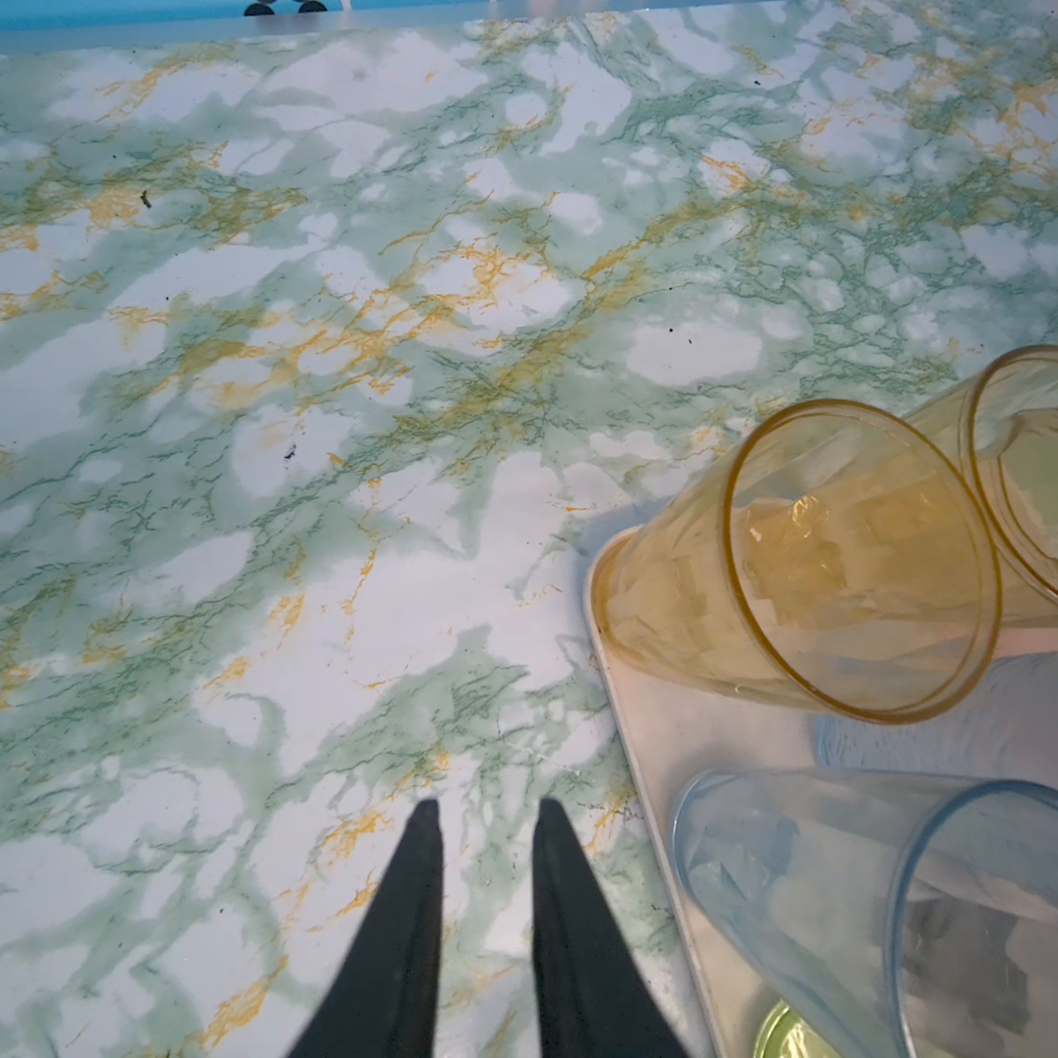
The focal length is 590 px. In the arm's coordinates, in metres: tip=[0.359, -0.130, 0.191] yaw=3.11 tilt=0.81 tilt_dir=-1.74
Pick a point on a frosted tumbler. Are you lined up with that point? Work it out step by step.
Frosted tumbler: at (903, 872)
Where the gripper would land if lowered vertically: (420, 756)
Gap right in the image ≈ 0.105 m
Gap up in the image ≈ -0.018 m
Image right, in the arm's axes = (cos(yaw), sin(yaw)) = (cos(3.11), sin(3.11)) = (-1.000, 0.032)
Image up, in the arm's axes = (-sin(yaw), cos(yaw)) = (-0.032, -1.000)
Move = gap right × image right + gap up × image up = 0.105 × (-1.000, 0.032) + (-0.018) × (-0.032, -1.000) = (-0.104, 0.021) m
Goal = tip + move = (0.359, -0.130) + (-0.104, 0.021) = (0.255, -0.109) m
Distance to move = √((-0.104)² + 0.021²) = 0.106 m
Lined up (within 0.02 m)? 0.106 ≥ 0.02, so no
